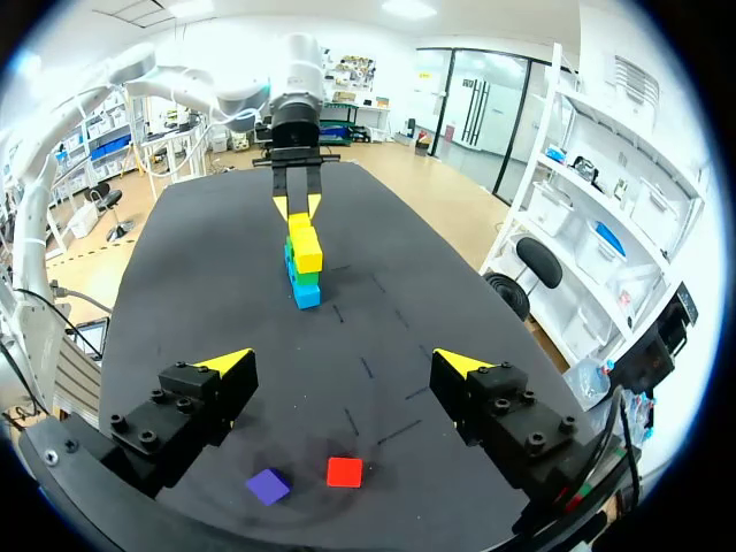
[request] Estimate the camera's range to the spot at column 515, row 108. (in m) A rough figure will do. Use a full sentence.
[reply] Seen from the camera, the spot at column 515, row 108 lies at a depth of 2.35 m.
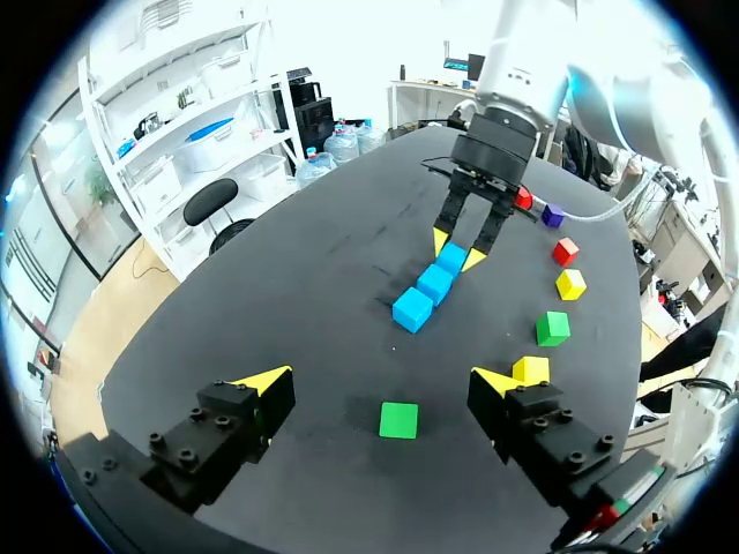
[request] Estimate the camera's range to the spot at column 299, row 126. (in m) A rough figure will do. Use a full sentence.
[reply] Seen from the camera, the spot at column 299, row 126 lies at a depth of 1.37 m.
